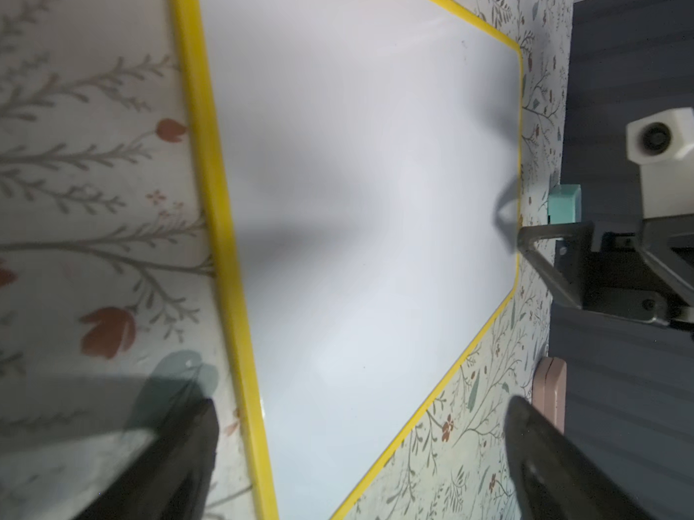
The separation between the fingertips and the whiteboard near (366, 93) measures 112 millimeters.
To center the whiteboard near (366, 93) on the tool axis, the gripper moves 4 millimeters to the right and 72 millimeters up.
